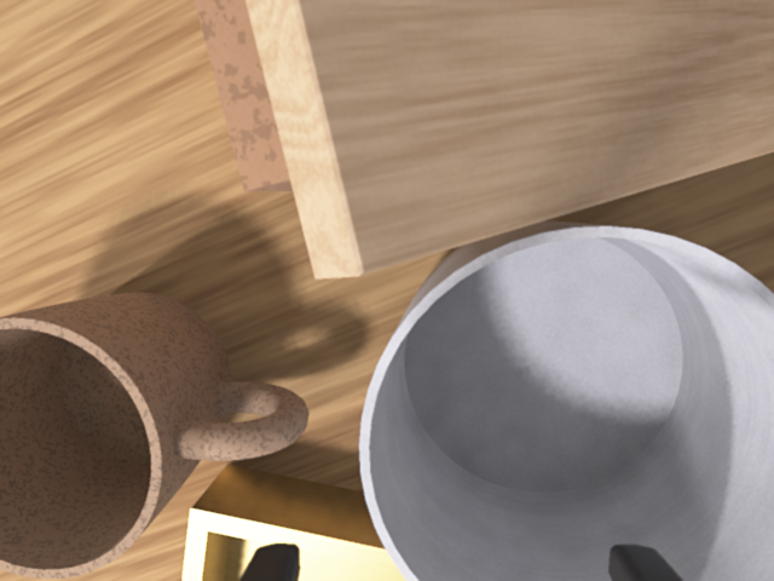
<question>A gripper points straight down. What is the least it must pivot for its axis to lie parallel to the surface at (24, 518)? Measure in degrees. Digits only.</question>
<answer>2</answer>
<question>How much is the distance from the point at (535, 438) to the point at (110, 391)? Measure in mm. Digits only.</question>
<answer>147</answer>
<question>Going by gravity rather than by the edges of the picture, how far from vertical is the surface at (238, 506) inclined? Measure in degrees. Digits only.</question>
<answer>0</answer>
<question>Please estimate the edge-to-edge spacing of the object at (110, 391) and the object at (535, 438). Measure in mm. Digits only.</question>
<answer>23</answer>
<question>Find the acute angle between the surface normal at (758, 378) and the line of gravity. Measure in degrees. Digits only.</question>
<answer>88</answer>
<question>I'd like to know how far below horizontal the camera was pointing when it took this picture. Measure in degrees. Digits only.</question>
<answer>79</answer>
